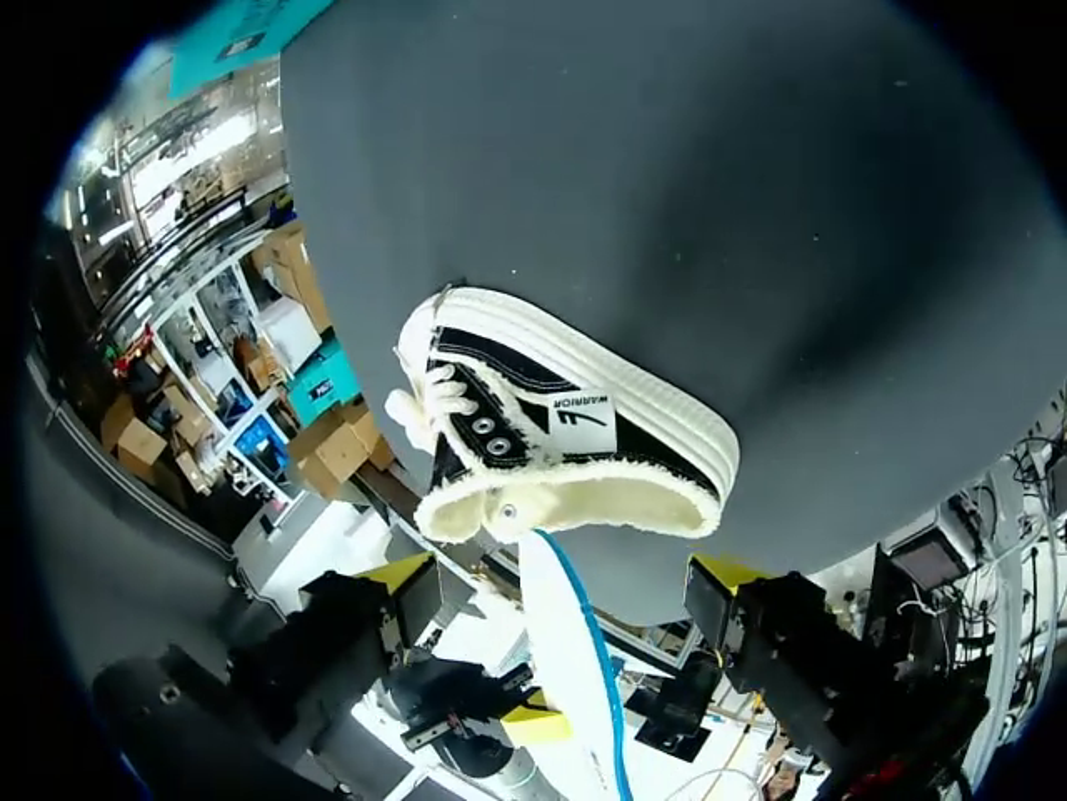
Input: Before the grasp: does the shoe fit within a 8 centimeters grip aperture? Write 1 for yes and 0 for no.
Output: 0
